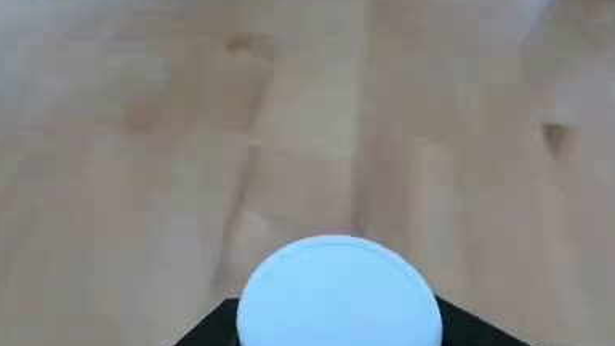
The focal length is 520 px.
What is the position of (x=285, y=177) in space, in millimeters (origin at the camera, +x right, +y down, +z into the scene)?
(-10, 2, 225)

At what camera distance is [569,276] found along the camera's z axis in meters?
0.202

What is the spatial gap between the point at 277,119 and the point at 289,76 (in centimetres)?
3.7

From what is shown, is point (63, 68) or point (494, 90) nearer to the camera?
point (63, 68)

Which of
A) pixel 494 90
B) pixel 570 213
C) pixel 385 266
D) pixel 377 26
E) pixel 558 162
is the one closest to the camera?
pixel 385 266

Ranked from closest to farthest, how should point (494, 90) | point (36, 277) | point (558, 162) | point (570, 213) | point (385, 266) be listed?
point (385, 266) < point (36, 277) < point (570, 213) < point (558, 162) < point (494, 90)

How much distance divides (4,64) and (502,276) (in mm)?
257

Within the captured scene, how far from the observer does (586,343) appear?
0.596ft

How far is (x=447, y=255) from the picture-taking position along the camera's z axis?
203 millimetres

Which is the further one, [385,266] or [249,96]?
[249,96]

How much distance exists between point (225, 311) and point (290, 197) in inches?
4.83

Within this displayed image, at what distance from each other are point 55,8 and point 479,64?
248 mm

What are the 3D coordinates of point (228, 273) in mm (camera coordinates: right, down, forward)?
(-29, 37, 186)

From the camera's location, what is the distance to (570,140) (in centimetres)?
26.4

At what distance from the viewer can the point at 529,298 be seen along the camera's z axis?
19.3 cm

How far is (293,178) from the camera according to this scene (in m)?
0.225

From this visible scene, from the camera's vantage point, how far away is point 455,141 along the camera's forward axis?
0.254m

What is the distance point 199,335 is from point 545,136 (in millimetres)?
229

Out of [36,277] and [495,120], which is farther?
[495,120]

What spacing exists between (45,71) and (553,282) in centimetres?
25.5

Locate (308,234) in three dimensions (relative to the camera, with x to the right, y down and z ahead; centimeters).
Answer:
(0.0, 2.4, 20.4)

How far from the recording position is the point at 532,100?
28.5cm

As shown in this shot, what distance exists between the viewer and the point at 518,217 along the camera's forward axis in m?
0.222
